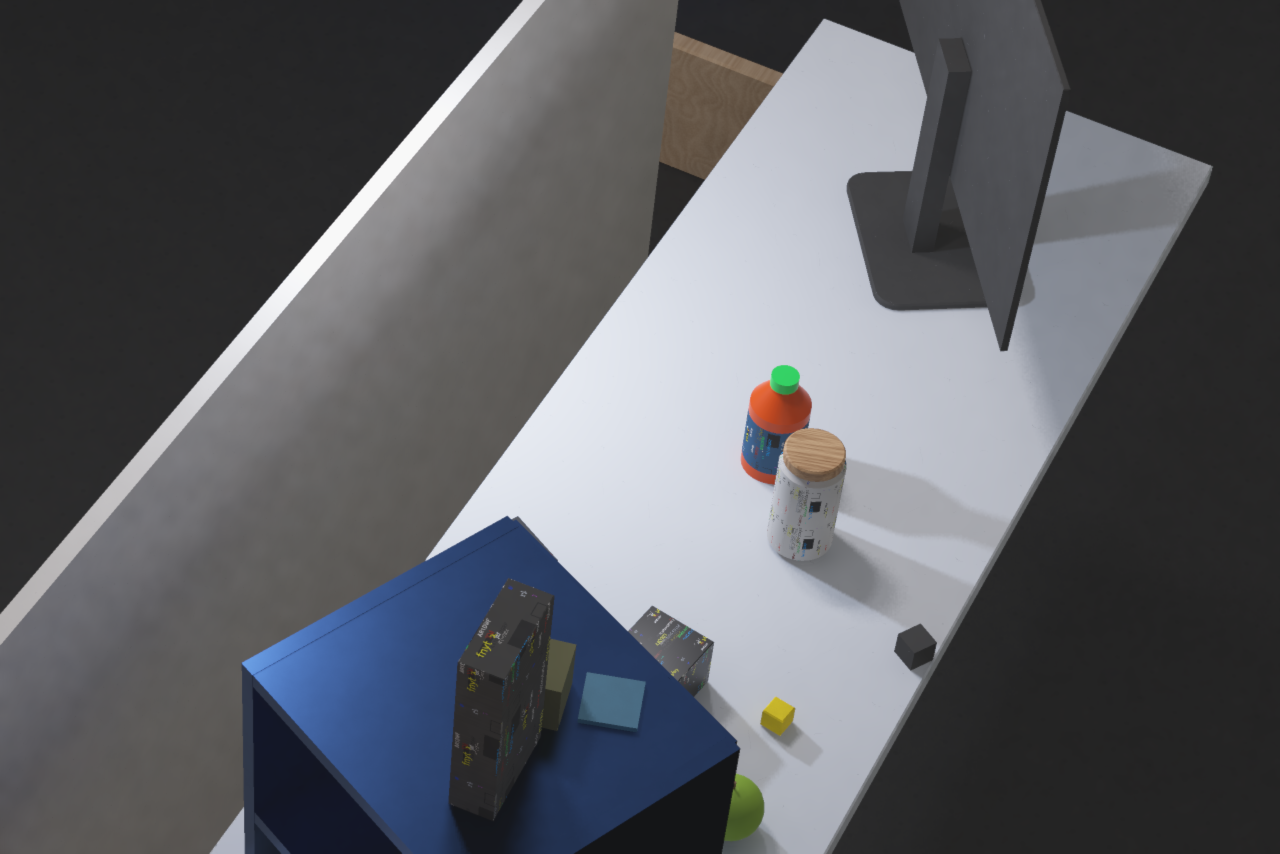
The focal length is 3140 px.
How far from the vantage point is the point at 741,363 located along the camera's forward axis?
11.279 feet

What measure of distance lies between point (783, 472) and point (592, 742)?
2.177ft

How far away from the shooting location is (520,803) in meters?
2.524

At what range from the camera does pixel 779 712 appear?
3085 mm

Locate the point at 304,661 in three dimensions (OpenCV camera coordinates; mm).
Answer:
(-278, 194, 2603)

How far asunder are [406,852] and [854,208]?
4.369 feet

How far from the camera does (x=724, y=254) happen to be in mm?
3552

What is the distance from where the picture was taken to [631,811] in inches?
99.50

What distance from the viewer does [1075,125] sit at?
147.73 inches

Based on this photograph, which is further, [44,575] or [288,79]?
[288,79]

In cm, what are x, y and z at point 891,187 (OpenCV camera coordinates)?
(29.1, -27.7, 363.6)

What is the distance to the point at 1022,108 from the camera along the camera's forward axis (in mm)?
3184

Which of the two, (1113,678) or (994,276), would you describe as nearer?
(994,276)

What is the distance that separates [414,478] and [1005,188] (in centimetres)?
85.4

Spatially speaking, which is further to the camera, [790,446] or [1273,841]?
[1273,841]

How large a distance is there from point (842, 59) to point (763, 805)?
115.0cm

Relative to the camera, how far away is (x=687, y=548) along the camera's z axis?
3.251 m
